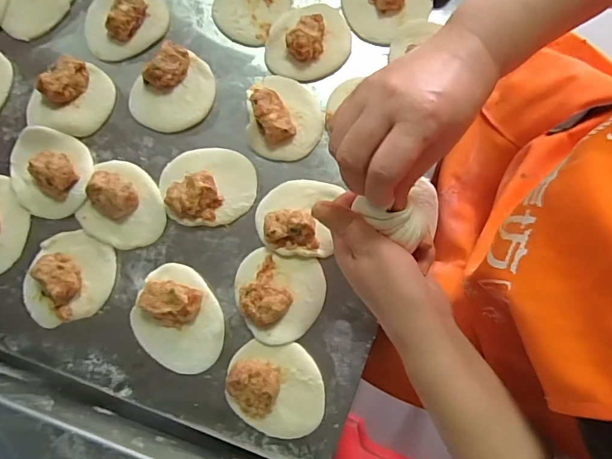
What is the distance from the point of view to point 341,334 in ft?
1.40

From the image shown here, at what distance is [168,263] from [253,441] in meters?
0.19

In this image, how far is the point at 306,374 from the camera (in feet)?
1.36

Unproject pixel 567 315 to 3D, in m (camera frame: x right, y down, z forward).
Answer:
(0.156, 0.051, 0.249)

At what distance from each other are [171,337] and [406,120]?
30.5 centimetres

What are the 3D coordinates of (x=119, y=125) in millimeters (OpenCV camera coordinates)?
(-199, -111, 492)

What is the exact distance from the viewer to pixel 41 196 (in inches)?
18.59

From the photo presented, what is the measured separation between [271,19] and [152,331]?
351 millimetres

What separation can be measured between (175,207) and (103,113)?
0.461 ft

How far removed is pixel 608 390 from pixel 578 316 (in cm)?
4.4

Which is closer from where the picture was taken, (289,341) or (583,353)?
(583,353)

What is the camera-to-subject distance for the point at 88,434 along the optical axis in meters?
0.39

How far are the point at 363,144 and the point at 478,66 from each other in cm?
9.7

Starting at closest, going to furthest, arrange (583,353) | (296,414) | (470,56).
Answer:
(583,353) → (470,56) → (296,414)

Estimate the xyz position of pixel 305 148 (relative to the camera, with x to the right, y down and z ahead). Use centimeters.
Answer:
(0.0, -8.5, 45.9)

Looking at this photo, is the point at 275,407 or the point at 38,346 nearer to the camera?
the point at 275,407

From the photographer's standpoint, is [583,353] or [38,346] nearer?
[583,353]

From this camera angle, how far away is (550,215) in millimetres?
279

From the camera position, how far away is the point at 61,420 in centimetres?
39.8

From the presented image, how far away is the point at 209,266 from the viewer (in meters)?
0.45

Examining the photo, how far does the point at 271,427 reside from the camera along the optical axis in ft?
1.35

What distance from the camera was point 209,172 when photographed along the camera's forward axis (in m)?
0.46

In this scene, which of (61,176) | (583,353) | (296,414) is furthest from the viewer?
(61,176)
